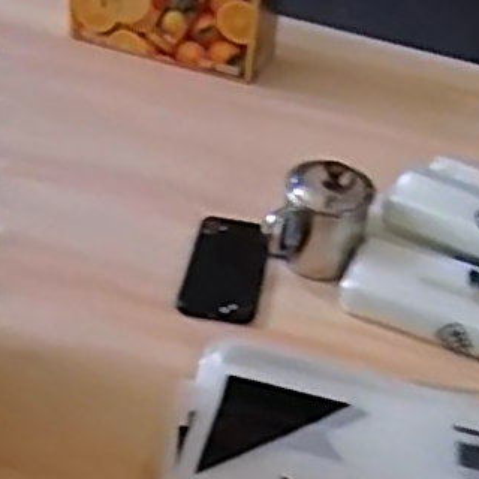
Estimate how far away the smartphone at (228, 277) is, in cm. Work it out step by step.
Edge pixels: (232, 218), (211, 320)
Physical size across the line of sight ≈ 10.4 cm
Size in pixels = √((232 − 211)² + (320 − 218)²) = 104 px
Focal length ≈ 900 px
Depth = focal length × physical size ÷ size in pixels = 900 × 10.4 ÷ 104 = 90.0 cm
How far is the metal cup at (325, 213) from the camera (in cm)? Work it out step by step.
Edge pixels: (347, 164), (291, 270)
Physical size across the line of sight ≈ 12.1 cm
Size in pixels = √((347 − 291)² + (270 − 164)²) = 120 px
Depth = focal length × physical size ÷ size in pixels = 900 × 12.1 ÷ 120 = 90.8 cm
